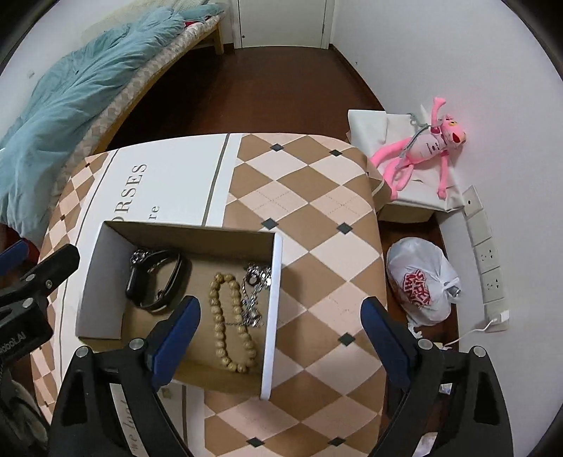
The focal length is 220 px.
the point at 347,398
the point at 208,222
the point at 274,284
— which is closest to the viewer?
the point at 274,284

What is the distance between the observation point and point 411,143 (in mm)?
564

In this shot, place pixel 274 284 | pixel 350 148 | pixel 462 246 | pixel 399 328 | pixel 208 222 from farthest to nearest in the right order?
1. pixel 462 246
2. pixel 350 148
3. pixel 208 222
4. pixel 274 284
5. pixel 399 328

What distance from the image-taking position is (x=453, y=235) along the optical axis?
57.4cm

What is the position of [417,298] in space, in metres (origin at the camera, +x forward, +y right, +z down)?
(0.474, 0.361, 0.155)

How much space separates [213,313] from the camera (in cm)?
19.5

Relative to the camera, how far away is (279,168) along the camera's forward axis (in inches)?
10.69

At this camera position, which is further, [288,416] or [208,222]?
[208,222]

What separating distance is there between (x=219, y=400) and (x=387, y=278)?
640mm

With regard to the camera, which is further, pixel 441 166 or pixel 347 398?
pixel 441 166

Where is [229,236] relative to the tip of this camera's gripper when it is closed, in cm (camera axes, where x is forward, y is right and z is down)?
(4.0, -4.1, -3.9)

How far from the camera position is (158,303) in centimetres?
18.5

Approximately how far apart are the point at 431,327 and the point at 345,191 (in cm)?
65.5

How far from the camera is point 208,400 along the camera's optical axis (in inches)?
6.47

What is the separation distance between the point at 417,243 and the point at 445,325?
33.1 cm

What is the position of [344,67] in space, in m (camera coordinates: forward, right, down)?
(1.322, 0.535, -1.430)

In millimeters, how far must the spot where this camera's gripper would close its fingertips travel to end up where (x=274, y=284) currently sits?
16

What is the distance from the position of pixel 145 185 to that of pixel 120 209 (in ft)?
0.169

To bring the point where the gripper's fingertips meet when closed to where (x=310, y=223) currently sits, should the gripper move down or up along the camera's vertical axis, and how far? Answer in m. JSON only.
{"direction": "up", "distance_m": 0.054}

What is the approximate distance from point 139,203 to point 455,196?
2.680 ft

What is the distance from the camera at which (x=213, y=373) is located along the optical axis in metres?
0.157

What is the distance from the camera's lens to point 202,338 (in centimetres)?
18.9

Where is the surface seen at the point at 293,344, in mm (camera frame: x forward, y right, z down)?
(191, 13, 101)

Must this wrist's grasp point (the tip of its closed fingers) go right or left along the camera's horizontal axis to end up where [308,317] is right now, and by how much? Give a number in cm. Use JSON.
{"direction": "right", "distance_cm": 2.6}

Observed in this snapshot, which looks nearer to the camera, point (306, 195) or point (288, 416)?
point (288, 416)

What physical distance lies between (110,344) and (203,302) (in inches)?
4.79

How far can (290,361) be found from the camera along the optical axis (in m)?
0.184
